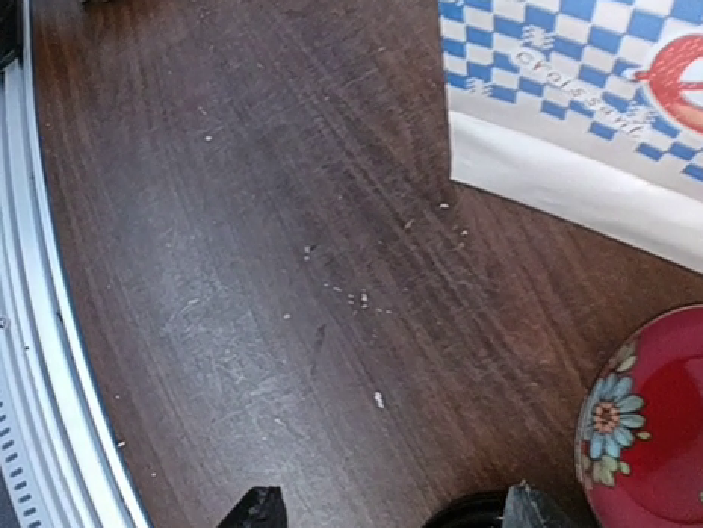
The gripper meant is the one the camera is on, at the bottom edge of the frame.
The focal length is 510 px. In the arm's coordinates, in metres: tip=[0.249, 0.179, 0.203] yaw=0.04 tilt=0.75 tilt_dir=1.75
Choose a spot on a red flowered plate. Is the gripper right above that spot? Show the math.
Red flowered plate: pixel (696, 427)
Going straight down, the gripper lands at: (438, 448)
Gap right in the image ≈ 0.155 m
Gap up in the image ≈ -0.002 m
Image right, in the arm's axes = (cos(yaw), sin(yaw)) = (cos(0.04), sin(0.04)) = (0.999, 0.040)
Image up, in the arm's axes = (-sin(yaw), cos(yaw)) = (-0.040, 0.999)
Move = gap right × image right + gap up × image up = 0.155 × (0.999, 0.040) + (-0.002) × (-0.040, 0.999) = (0.155, 0.004) m
Target = tip + move = (0.249, 0.179) + (0.155, 0.004) = (0.404, 0.183) m
Length of the move = √(0.155² + 0.004²) = 0.155 m
Lined up (within 0.02 m)? 0.155 ≥ 0.02, so no
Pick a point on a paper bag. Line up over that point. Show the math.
Paper bag: pixel (652, 40)
Going straight down, the gripper lands at: (438, 448)
Gap right in the image ≈ 0.086 m
Gap up in the image ≈ 0.132 m
Image right, in the arm's axes = (cos(yaw), sin(yaw)) = (cos(0.04), sin(0.04)) = (0.999, 0.040)
Image up, in the arm's axes = (-sin(yaw), cos(yaw)) = (-0.040, 0.999)
Move = gap right × image right + gap up × image up = 0.086 × (0.999, 0.040) + 0.132 × (-0.040, 0.999) = (0.081, 0.135) m
Target = tip + move = (0.249, 0.179) + (0.081, 0.135) = (0.330, 0.314) m
Length of the move = √(0.081² + 0.135²) = 0.157 m
Already lined up (within 0.02 m)? 0.157 ≥ 0.02, so no
